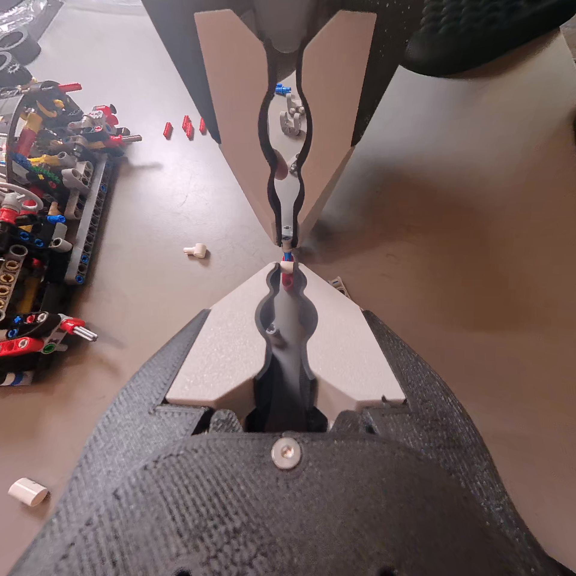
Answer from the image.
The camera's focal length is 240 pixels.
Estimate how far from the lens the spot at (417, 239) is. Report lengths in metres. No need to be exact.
Roughly 0.16 metres.
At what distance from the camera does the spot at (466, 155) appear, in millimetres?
Around 182 millimetres.
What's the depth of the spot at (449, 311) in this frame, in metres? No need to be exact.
Approximately 0.15 metres.
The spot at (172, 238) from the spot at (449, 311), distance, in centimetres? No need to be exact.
Around 20 centimetres.
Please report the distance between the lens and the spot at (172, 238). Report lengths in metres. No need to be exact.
Maybe 0.18 metres.
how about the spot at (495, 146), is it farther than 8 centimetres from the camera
Yes
